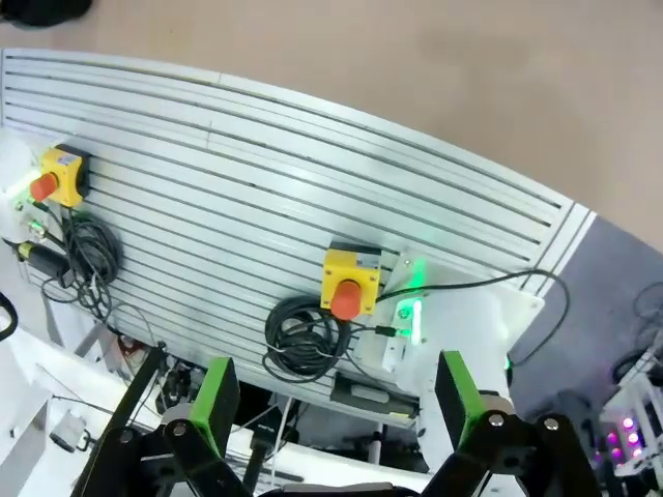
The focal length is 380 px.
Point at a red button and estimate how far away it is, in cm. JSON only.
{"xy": [346, 302], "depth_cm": 45.4}
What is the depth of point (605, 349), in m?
1.510
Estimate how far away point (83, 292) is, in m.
0.655
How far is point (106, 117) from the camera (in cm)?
46.8
